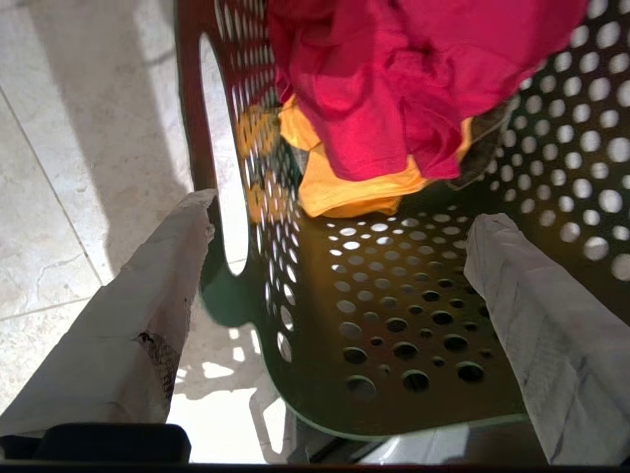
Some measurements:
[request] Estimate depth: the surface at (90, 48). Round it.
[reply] It's roughly 18 inches from the lens.
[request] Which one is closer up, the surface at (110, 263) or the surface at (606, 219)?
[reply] Closer: the surface at (606, 219)
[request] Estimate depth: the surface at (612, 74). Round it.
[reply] Roughly 12 inches from the viewpoint.
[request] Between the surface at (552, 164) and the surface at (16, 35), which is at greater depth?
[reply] I'd go with the surface at (16, 35).
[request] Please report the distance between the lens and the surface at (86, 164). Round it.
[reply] It's about 20 inches away.
